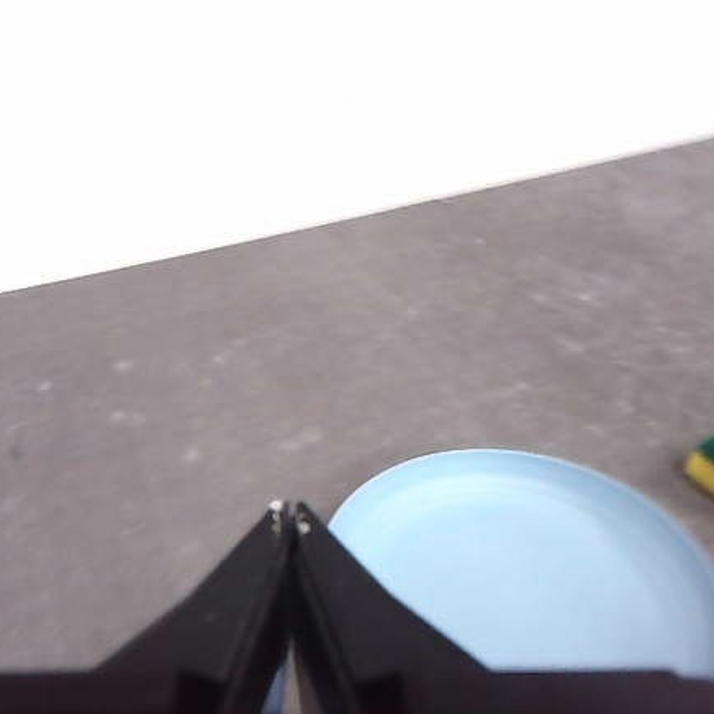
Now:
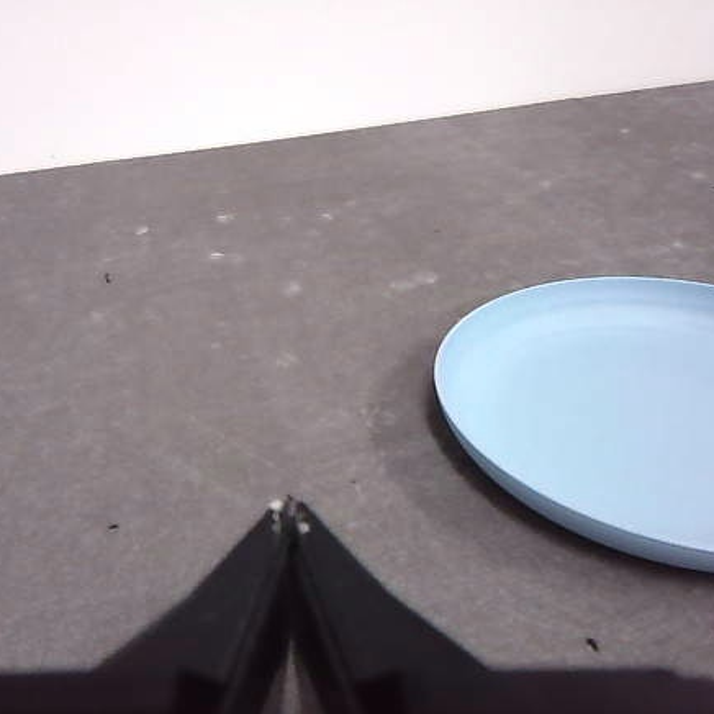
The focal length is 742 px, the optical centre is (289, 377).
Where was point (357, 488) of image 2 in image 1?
hidden
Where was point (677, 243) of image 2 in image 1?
[521, 383]
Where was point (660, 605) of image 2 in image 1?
out of view
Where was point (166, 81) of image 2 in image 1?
[56, 216]
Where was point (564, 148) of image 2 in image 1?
[427, 265]
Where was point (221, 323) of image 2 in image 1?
[129, 503]
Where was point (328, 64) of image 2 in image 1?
[210, 189]
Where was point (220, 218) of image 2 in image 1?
[119, 367]
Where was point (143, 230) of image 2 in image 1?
[45, 385]
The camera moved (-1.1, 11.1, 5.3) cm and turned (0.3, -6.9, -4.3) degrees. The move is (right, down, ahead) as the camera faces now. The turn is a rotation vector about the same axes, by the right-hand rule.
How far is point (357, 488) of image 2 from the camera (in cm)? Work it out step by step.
Same point in image 1: hidden, so can't triangulate
Estimated depth ≈ 31.1 cm
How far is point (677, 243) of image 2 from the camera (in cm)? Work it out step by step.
Same point in image 1: (521, 383)
Lens distortion: small
With the camera's turn undone = (521, 383) rotated by (-0.3, 6.9, 4.3) degrees = (622, 409)
Disparity in y = 409 − 243 = 166 px
Pixels from centre = 409 − 377 = 32 px
Depth = (focal length × move down − pixels from centre × move ahead) ÷ disparity = (742 × 11.1 − 32 × 5.3) ÷ 166 = (8236.2 − 169.6) ÷ 166 = 8066.6 ÷ 166 = 48.6 cm
